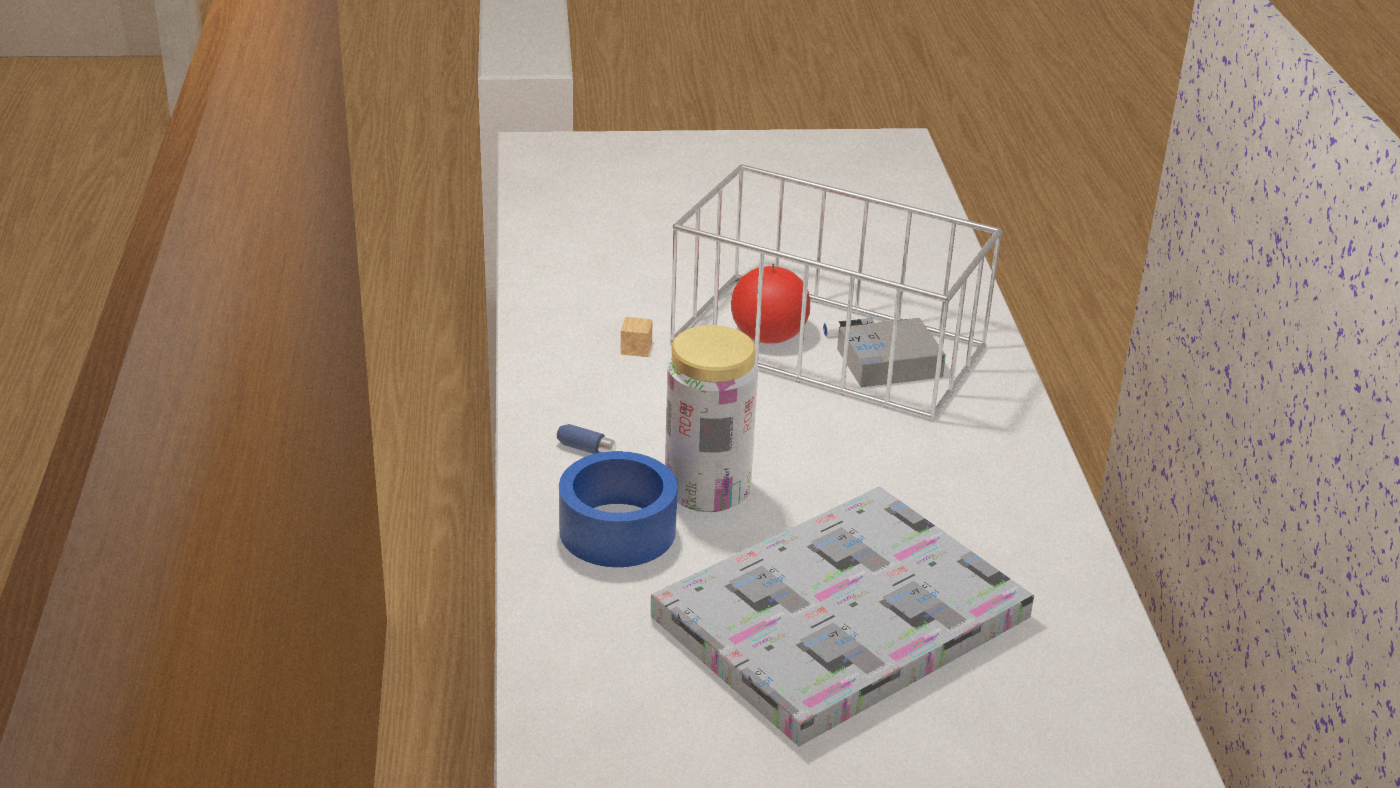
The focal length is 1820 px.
* **depth order the jar at column 711, row 416 vs the cube at column 636, row 337 - farther:** the cube
* **the plug at column 585, row 439 distance to camera:** 1.63 m
* **estimated depth of the spot at column 862, row 505:** 1.55 m
